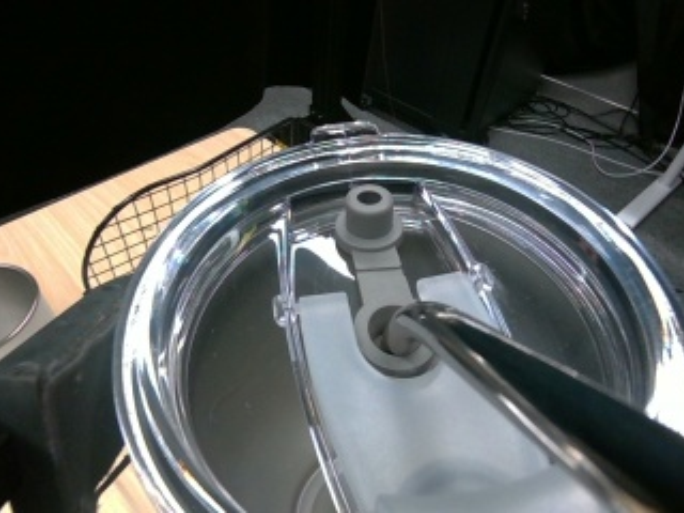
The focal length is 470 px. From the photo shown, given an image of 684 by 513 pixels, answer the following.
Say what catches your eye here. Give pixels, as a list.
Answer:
- metal straw (531,394)

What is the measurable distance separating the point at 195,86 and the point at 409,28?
73.1 centimetres

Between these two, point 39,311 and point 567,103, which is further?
point 567,103

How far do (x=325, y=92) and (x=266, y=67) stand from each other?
0.231 metres

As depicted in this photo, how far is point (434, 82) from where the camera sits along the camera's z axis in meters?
1.638

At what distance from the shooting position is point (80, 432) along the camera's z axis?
6.0cm

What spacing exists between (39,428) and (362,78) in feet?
5.857

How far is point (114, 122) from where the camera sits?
1.255m

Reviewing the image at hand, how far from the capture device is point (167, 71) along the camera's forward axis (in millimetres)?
1305

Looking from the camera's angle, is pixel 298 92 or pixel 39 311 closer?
pixel 39 311

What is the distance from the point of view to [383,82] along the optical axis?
1.724m

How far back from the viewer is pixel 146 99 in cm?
129.7

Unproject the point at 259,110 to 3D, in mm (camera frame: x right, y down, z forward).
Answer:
(-305, -543, 1721)

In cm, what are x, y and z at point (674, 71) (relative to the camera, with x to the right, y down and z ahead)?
(117.7, -65.5, 163.3)

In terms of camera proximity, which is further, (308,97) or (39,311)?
(308,97)

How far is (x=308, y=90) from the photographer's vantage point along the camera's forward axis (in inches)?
72.42

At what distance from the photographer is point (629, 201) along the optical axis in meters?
1.639

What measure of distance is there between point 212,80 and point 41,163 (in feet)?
1.811
